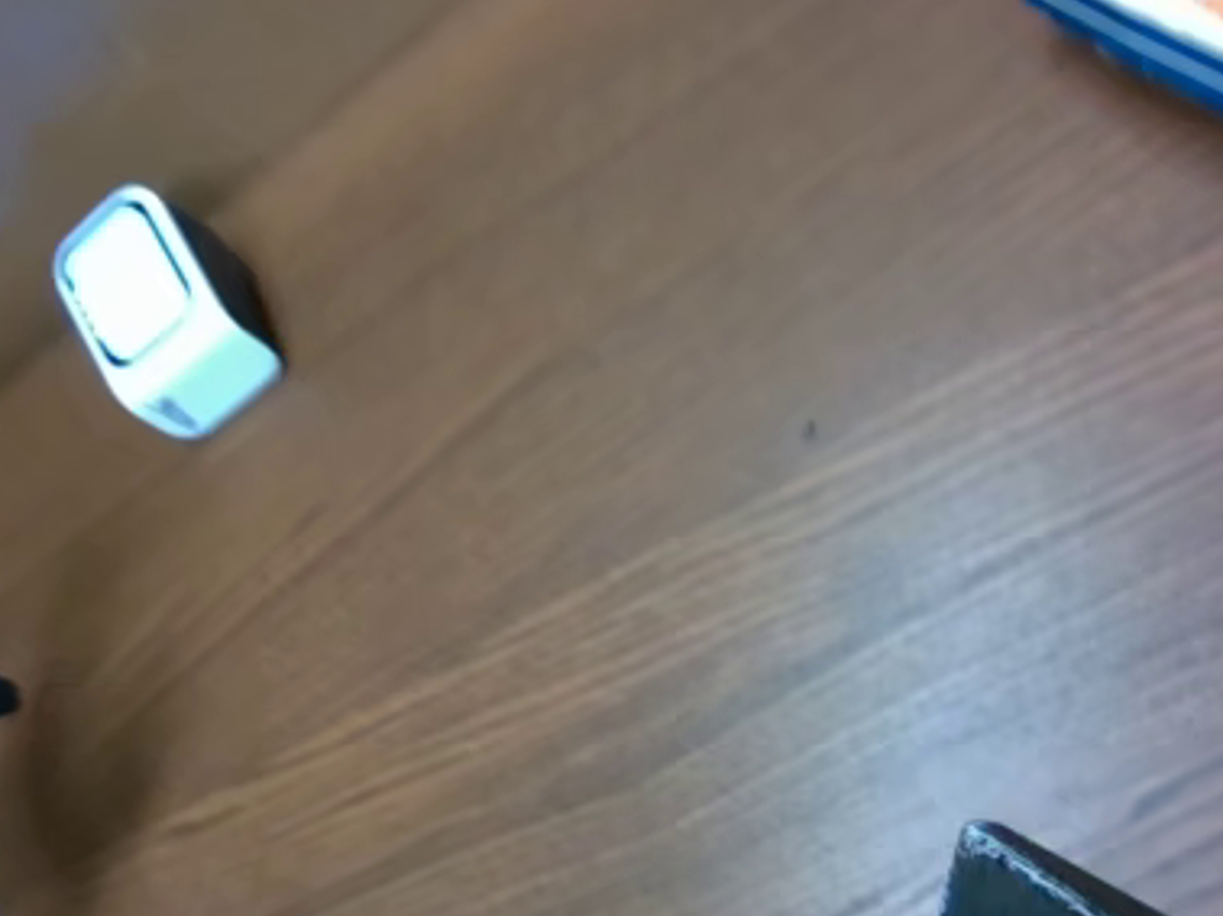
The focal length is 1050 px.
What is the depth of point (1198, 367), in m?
0.378
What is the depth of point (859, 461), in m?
0.435
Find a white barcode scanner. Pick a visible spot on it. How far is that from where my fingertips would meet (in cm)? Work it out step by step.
Where the fingertips would meet: pixel (457, 880), depth ~ 9.5 cm
White barcode scanner: pixel (156, 286), depth ~ 60.7 cm
Forward = object depth - fingertip depth = 60.7 - 9.5 = 51.2 cm
Right of the fingertips ~ -17.5 cm
Down from the fingertips ~ -15.5 cm
Total distance = sqrt(forward**2 + right**2 + down**2) = sqrt(51.2**2 + (-17.5)**2 + (-15.5)**2) = 56.3 cm
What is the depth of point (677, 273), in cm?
50.7
